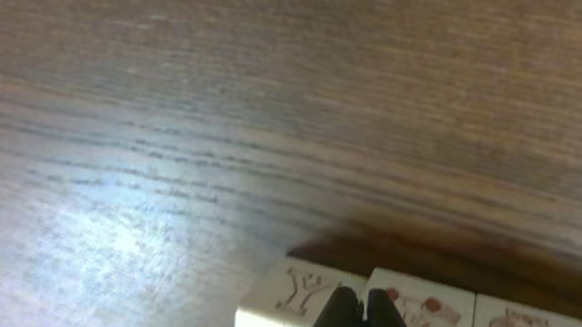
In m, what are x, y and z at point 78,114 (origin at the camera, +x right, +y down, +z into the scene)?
(-0.073, -0.017, 0.177)

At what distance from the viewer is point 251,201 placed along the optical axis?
0.518 ft

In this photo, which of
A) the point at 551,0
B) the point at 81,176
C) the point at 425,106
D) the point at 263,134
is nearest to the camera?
the point at 551,0

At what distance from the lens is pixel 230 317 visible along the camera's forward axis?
0.176 meters

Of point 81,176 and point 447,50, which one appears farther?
point 81,176

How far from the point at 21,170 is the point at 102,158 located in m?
0.040

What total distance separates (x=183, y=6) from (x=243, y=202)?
0.063 m

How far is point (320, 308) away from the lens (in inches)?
5.18

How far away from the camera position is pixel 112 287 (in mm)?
195

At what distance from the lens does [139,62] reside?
0.525 feet

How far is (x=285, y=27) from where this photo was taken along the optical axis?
0.136 meters

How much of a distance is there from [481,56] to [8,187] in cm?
18.3

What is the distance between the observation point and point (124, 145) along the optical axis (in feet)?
0.566

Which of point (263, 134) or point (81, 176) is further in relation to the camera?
point (81, 176)

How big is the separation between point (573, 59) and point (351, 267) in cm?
8.7

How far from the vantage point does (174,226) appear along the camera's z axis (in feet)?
0.571

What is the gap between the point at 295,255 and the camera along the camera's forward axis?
0.515 feet

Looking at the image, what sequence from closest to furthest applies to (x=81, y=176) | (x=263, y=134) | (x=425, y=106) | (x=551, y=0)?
1. (x=551, y=0)
2. (x=425, y=106)
3. (x=263, y=134)
4. (x=81, y=176)

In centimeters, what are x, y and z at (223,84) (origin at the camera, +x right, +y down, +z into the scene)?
(-2.0, -2.4, 14.9)

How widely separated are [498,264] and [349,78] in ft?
0.220

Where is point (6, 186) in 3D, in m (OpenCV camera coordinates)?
(-0.109, 0.008, 0.202)

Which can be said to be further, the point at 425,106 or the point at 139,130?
the point at 139,130
